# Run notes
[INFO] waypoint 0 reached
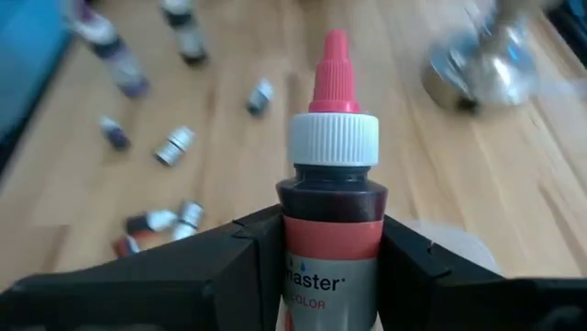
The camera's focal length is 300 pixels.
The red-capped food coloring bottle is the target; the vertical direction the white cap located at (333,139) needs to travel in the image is down.
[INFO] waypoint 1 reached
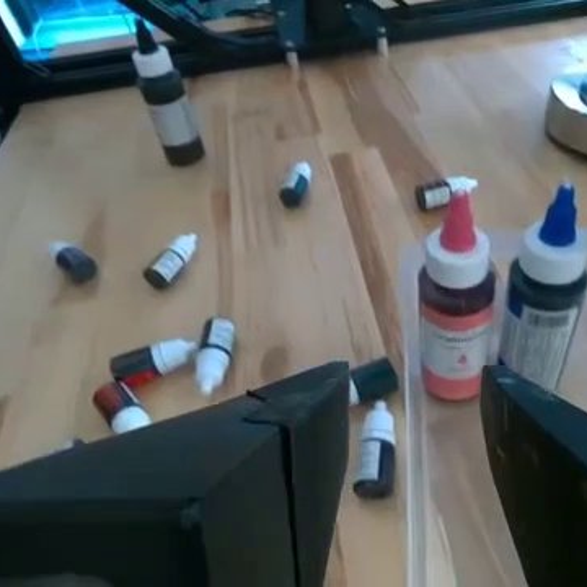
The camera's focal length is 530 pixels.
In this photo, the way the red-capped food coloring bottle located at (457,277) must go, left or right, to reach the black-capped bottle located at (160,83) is left.
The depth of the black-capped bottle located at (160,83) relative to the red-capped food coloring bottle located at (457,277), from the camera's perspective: farther.
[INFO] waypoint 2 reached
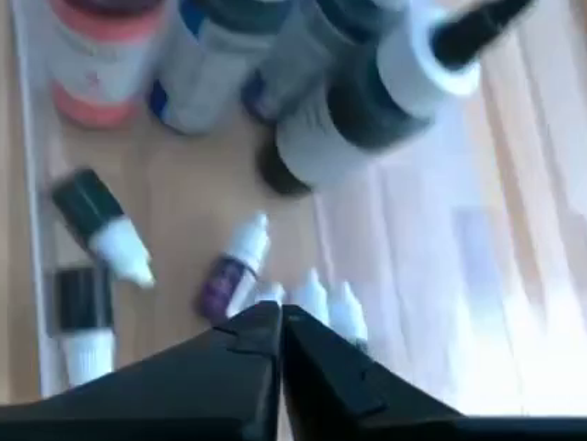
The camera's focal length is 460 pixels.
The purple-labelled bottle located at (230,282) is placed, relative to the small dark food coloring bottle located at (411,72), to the left in this shot.
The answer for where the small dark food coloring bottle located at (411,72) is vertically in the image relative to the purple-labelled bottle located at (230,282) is up.
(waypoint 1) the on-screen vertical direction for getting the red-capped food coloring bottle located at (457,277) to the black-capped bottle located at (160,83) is up
